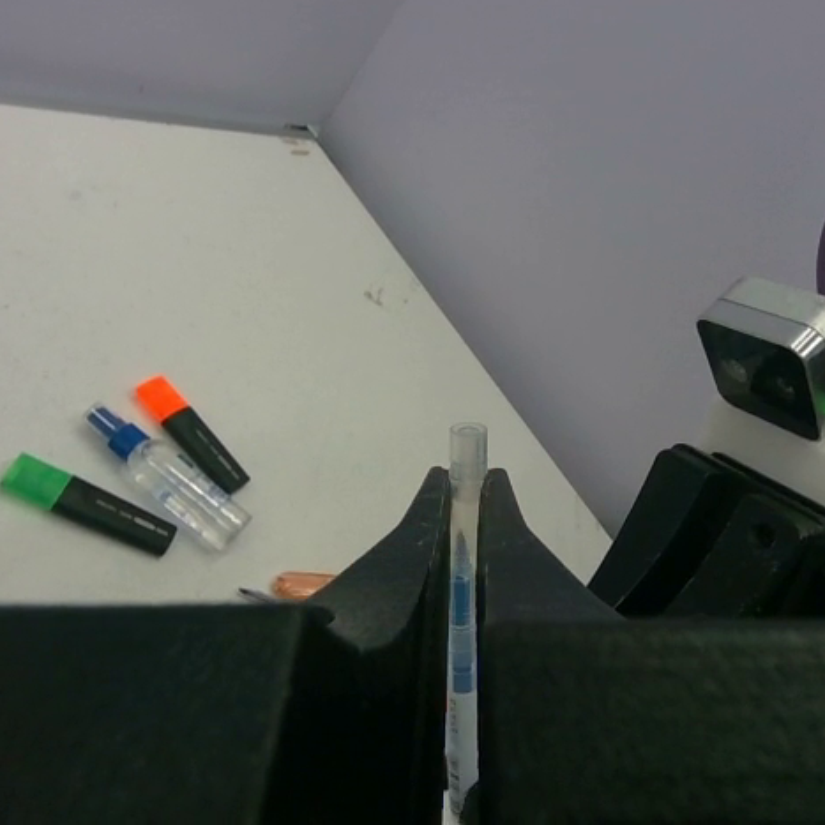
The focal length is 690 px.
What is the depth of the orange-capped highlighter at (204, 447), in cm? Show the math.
Actual span ≈ 10.5 cm
Opposite edges: (145, 382), (239, 487)
Span in the image = √((239 - 145)² + (487 - 382)²) = 141 px
Depth = focal length × actual span / span in the image = 690 × 10.5 / 141 = 51.4 cm
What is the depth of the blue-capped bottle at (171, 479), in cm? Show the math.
Actual span ≈ 12.9 cm
Opposite edges: (88, 410), (236, 534)
Span in the image = √((236 - 88)² + (534 - 410)²) = 193 px
Depth = focal length × actual span / span in the image = 690 × 12.9 / 193 = 46.1 cm
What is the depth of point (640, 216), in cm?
75.2
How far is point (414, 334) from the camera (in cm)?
78.9
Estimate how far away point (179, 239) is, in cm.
63.5
